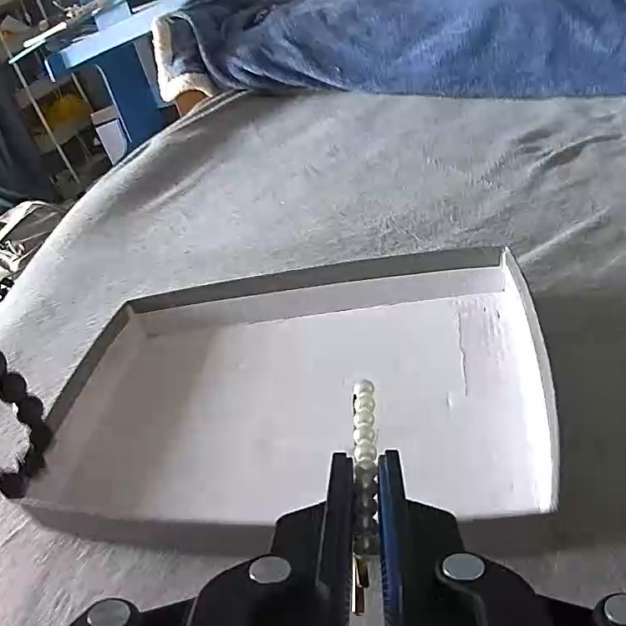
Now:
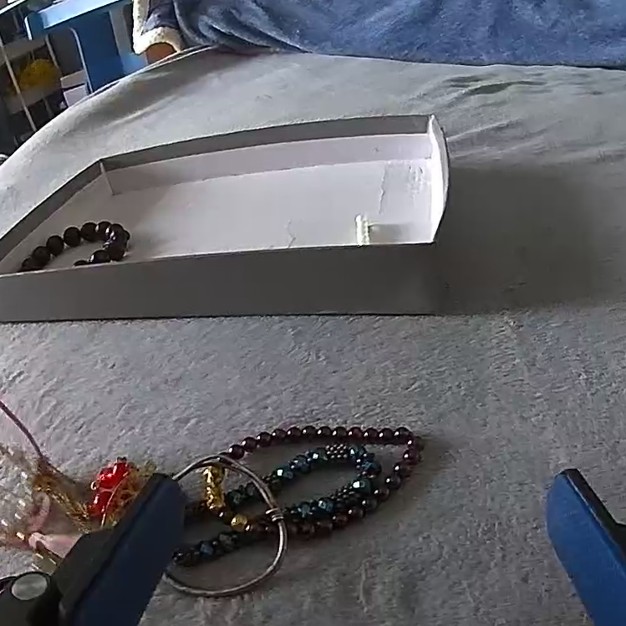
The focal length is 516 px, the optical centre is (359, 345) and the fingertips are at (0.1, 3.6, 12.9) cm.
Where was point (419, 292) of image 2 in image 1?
[530, 543]
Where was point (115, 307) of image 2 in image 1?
[190, 550]
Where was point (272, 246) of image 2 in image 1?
[350, 456]
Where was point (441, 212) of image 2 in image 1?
[557, 460]
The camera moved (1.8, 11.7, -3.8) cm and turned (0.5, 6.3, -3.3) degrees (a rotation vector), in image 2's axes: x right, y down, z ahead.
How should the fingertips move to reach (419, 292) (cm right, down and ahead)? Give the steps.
Match in image 1: (530, 543)
Lens distortion: too large to triangulate
Depth by eye ≈ 22.4 cm
Right of the camera = (x - centre x) · depth / focal length = (419 - 359) · 22.4 / 516 = 2.6 cm
Down from the camera = (y - centre y) · depth / focal length = (292 - 345) · 22.4 / 516 = -2.3 cm
Offset = (right, down, depth) - fingertips = (2.6, -2.3, 22.4) - (0.1, 3.6, 12.9) = (2.5, -5.9, 9.5) cm
Between the fingers? no
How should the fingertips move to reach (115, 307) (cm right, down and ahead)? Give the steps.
Match in image 1: (190, 550)
Lens distortion: too large to triangulate
Depth by eye ≈ 25.2 cm
Right of the camera ≈ -13.0 cm
Down from the camera ≈ -2.1 cm
Offset = (right, down, depth) - fingertips = (-13.0, -2.1, 25.2) - (0.1, 3.6, 12.9) = (-13.1, -5.7, 12.3) cm
Between the fingers? no
